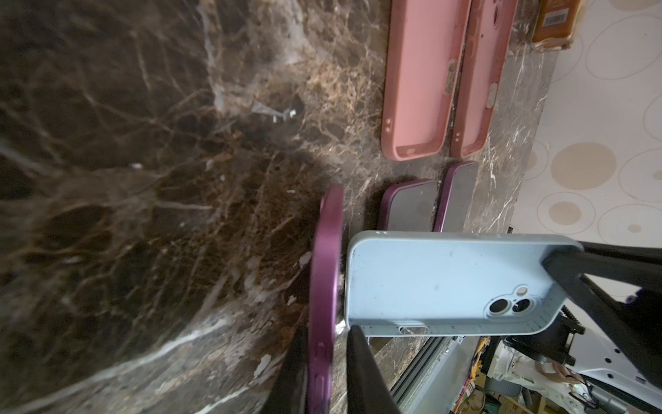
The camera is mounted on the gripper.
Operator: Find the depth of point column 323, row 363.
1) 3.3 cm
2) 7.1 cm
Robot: 2)
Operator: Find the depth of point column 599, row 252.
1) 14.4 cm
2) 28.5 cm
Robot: 1)
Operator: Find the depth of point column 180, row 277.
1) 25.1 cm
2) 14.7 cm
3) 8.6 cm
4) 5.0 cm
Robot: 3)
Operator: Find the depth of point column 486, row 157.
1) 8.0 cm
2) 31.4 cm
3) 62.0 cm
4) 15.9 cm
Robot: 2)
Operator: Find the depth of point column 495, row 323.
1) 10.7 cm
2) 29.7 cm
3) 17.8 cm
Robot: 3)
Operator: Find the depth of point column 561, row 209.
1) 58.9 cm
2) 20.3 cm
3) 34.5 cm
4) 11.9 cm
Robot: 1)
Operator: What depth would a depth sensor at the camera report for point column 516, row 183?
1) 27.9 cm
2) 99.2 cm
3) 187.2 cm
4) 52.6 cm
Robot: 4)
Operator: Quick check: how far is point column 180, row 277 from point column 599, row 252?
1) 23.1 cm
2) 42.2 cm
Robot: 1)
